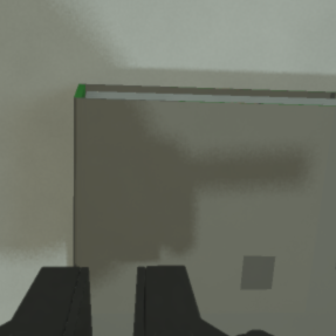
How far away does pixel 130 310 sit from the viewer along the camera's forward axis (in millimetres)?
160

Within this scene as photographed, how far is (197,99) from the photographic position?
0.154m

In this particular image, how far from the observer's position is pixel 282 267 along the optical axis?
0.160m

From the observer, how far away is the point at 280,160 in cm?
14.9
